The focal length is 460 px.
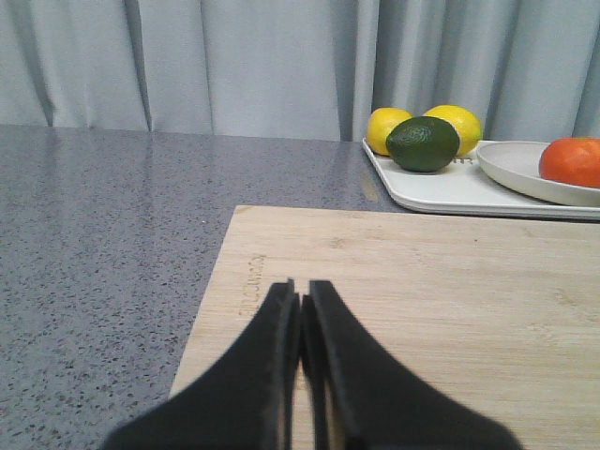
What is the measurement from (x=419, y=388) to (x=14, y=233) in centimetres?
36.8

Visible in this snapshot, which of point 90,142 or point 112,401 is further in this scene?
point 90,142

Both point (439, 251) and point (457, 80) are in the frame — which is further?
point (457, 80)

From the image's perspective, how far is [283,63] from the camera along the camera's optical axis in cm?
65.0

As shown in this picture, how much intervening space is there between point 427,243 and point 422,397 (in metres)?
0.281

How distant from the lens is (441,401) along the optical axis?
0.220ft

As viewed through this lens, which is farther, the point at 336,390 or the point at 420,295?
the point at 420,295

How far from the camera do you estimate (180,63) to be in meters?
0.637

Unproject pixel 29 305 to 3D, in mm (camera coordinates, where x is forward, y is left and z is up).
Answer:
(268, 157, -58)

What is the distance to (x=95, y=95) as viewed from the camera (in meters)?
0.650

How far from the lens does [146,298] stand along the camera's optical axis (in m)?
0.280

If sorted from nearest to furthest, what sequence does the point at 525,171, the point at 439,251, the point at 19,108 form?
the point at 439,251 < the point at 525,171 < the point at 19,108

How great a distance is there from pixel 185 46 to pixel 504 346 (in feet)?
1.812

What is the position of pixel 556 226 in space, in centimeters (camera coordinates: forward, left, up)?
(38.4, -21.2, -1.8)

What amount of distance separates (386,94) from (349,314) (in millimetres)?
643

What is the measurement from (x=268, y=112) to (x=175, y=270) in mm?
408

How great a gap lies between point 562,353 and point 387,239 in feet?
0.448

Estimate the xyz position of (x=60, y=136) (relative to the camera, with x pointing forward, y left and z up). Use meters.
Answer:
(0.628, 0.326, 0.092)

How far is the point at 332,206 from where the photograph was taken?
439mm

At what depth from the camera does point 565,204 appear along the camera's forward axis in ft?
1.509

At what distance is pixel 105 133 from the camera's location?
65.2 cm

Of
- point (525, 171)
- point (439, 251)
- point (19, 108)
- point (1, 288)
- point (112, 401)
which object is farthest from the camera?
point (19, 108)

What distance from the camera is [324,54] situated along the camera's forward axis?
64.8 centimetres
